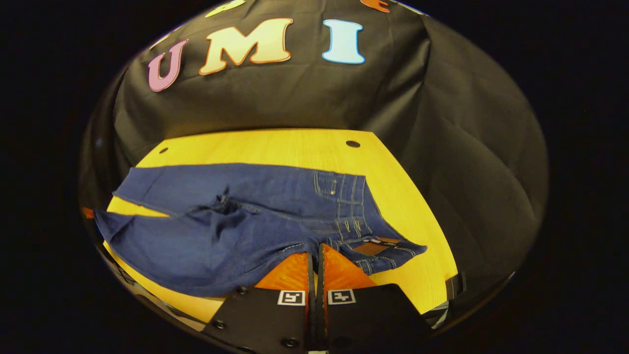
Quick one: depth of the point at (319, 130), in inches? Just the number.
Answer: 24.9
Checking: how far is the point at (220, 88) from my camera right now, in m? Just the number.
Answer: 0.427
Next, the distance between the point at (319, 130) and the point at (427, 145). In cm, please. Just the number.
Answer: 56.4
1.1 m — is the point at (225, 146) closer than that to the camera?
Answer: yes
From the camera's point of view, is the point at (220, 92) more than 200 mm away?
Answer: yes
